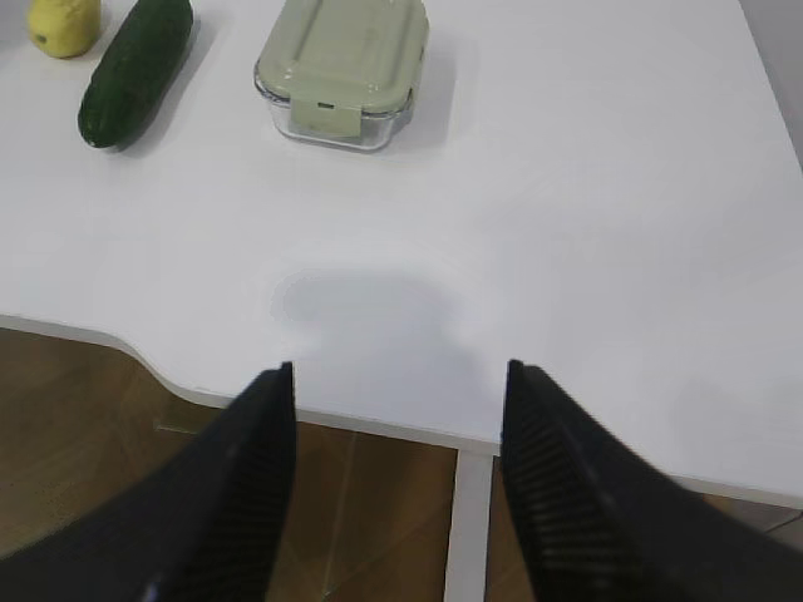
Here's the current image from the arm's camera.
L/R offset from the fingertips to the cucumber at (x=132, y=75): Left by 172 millimetres
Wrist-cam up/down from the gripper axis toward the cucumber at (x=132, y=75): Up
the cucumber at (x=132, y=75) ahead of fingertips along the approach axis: 340 millimetres
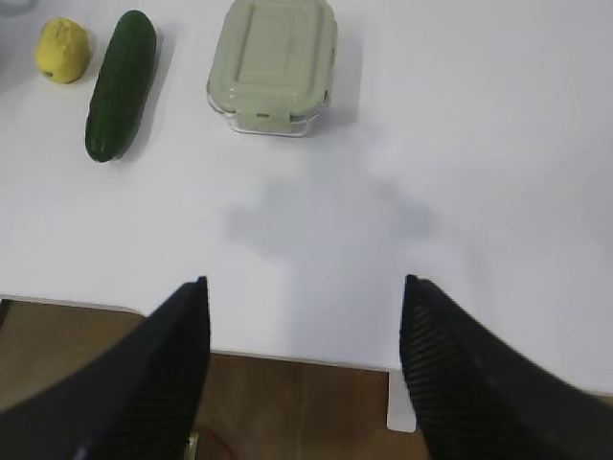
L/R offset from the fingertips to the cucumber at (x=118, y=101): Left by 160 millimetres
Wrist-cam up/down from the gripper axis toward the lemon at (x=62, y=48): Up
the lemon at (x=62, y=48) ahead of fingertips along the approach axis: 383 millimetres
